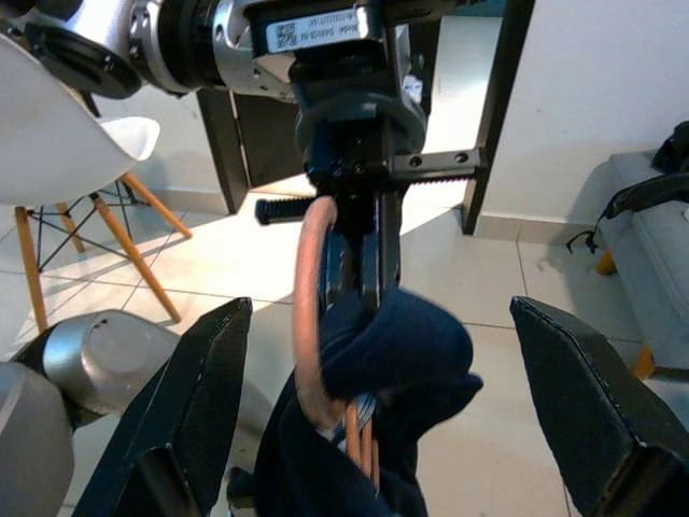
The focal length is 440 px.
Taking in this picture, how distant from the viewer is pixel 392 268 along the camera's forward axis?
163 millimetres

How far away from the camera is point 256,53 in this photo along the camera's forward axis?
16.2 cm

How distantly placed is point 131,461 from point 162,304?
1.226m

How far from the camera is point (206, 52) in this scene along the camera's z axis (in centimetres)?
24.9

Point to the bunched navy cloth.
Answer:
(393,357)

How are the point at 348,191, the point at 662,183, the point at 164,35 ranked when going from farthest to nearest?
the point at 662,183 → the point at 164,35 → the point at 348,191

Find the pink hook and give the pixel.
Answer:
(313,312)

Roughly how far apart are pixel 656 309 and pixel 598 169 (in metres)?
0.395

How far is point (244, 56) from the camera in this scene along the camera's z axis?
9.40 inches

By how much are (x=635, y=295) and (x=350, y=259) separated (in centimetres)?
96.9

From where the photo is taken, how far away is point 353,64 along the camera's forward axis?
0.161 metres

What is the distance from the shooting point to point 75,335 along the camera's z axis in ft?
1.146

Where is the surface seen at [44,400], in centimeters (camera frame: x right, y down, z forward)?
(-20.5, 10.2, 30.1)

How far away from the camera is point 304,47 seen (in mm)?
153

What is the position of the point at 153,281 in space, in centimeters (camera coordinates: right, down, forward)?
(-46.5, 7.2, 107.5)

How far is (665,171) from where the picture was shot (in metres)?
0.949

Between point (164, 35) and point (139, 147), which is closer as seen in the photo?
point (164, 35)

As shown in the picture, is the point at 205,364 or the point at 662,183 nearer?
the point at 205,364
